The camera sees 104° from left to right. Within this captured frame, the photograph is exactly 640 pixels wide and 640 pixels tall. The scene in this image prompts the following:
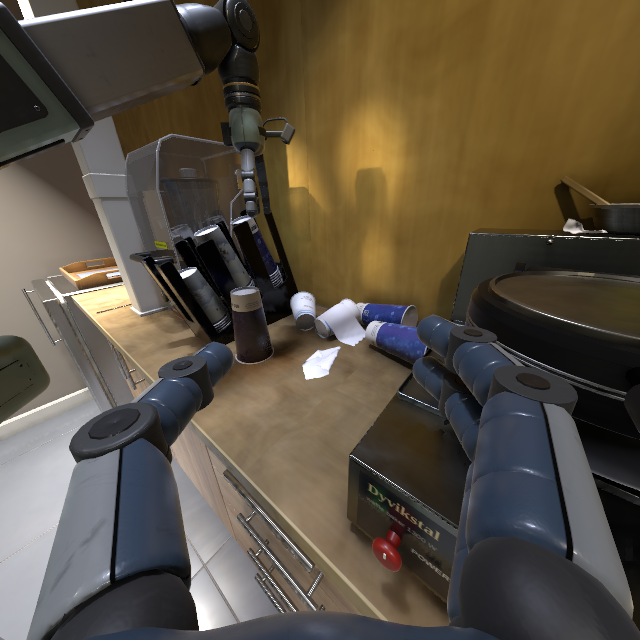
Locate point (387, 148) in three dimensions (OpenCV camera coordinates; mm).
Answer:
(152, -386, 553)

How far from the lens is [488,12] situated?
0.393 metres

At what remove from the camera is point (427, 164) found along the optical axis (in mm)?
516

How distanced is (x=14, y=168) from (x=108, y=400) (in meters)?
1.241

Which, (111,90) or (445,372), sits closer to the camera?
(445,372)

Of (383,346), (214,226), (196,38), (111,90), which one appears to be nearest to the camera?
(111,90)

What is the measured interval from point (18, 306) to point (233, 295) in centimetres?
168.8

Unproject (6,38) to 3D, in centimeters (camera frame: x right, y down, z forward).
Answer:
(-27.5, -24.7, 21.5)

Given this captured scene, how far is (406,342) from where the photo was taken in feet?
1.638

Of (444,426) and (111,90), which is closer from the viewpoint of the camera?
(444,426)

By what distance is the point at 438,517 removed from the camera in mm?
176

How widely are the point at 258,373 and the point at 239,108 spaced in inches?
18.38

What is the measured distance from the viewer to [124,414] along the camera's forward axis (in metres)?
0.074

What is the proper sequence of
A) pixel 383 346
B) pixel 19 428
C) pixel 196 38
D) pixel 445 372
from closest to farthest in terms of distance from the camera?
1. pixel 445 372
2. pixel 196 38
3. pixel 383 346
4. pixel 19 428

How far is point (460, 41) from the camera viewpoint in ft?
1.391

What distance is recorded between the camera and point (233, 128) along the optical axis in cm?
39.5

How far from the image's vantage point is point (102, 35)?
259 millimetres

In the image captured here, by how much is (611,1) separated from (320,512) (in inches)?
29.41

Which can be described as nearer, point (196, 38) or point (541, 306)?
point (541, 306)

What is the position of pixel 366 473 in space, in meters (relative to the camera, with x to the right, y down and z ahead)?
(0.040, 0.133, 0.212)

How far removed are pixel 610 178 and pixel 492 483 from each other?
581mm

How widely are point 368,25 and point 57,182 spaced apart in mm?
1746

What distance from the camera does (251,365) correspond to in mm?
544
